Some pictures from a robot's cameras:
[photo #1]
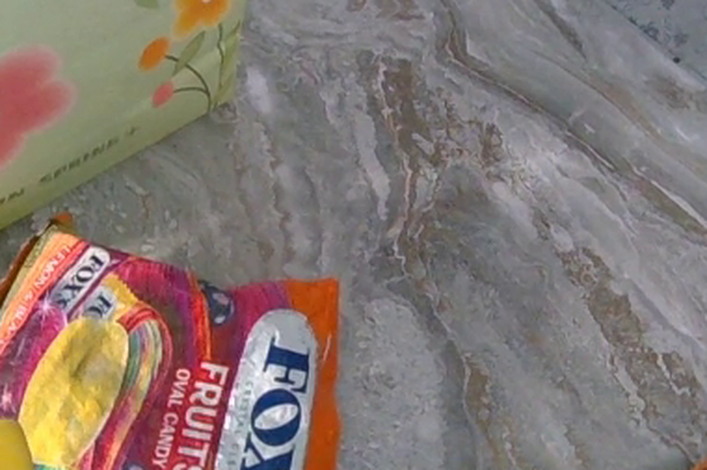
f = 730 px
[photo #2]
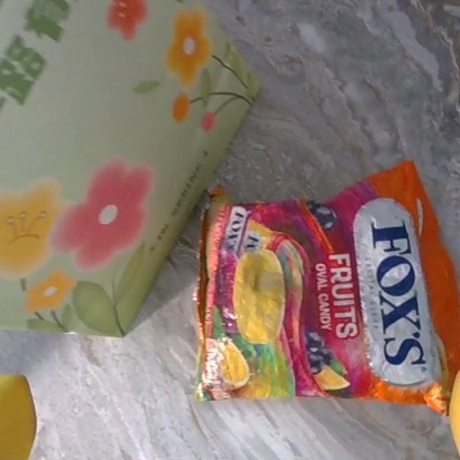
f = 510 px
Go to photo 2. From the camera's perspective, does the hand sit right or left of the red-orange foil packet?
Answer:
left
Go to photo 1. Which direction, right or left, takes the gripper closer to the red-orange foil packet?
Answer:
left
